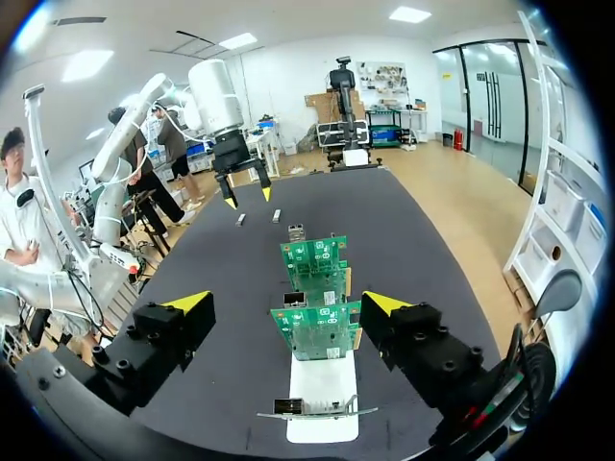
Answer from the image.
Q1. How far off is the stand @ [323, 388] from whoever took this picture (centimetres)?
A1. around 17.7 cm

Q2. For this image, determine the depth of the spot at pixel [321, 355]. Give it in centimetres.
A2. around 18.3 cm

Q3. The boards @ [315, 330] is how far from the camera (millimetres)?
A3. around 148 mm

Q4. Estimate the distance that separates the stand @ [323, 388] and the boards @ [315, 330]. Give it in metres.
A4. around 0.110 m

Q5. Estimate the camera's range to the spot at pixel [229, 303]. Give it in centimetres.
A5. around 32.5 cm

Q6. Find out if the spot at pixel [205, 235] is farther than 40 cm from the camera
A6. yes

